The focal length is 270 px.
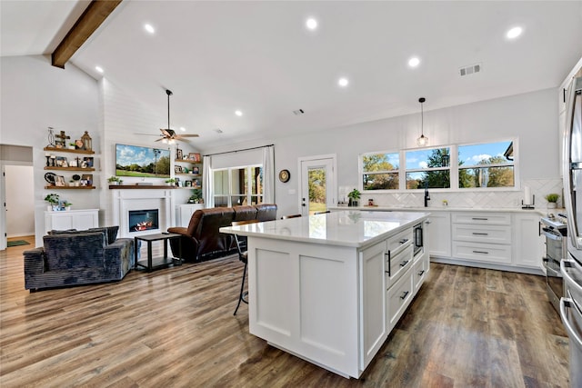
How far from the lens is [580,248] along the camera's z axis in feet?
3.59

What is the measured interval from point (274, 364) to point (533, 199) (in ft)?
15.0

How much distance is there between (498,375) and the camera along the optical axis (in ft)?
5.76

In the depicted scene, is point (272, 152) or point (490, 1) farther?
point (272, 152)

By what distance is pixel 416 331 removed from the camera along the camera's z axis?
232 centimetres

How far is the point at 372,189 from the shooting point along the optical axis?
5.79 m

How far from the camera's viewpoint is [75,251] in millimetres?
3543

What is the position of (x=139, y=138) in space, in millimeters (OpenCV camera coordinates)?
(-4189, -1535, 7555)

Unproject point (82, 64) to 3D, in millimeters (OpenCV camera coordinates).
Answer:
(-5049, -3124, 6605)

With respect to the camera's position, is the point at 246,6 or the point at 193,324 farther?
the point at 246,6

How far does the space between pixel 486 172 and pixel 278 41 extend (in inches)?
158

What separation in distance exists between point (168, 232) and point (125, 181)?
10.5 ft

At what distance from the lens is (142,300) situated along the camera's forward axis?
10.1 ft

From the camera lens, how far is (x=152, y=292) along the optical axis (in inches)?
131

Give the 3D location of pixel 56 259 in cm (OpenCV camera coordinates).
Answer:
(-301, 84, 351)

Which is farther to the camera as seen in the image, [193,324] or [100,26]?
[100,26]

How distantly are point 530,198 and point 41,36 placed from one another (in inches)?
359

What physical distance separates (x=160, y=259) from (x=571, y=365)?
4936 millimetres

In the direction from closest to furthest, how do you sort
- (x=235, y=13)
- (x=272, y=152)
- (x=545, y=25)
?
(x=545, y=25), (x=235, y=13), (x=272, y=152)

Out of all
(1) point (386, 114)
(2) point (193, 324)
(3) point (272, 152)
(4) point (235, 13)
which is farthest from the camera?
(3) point (272, 152)

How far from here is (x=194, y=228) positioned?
456cm

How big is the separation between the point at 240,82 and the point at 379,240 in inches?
180

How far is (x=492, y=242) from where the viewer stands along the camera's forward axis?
13.3ft
